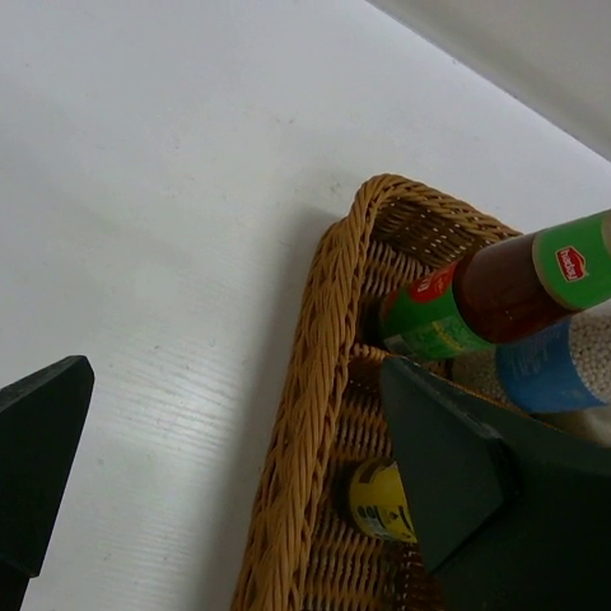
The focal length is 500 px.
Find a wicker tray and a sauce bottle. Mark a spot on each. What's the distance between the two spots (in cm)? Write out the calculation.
Wicker tray: pixel (297, 567), depth ≈ 22.2 cm
Sauce bottle: pixel (514, 287), depth ≈ 23.3 cm
Offset in the image plane ≈ 16.4 cm
Depth offset = 23.3 − 22.2 = 1.1 cm
Distance = √(offset in the image plane² + depth offset²) = √(16.4² + 1.1²) = 16.4 cm
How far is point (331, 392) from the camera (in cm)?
25.5
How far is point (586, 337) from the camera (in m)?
0.27
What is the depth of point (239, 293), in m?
0.32
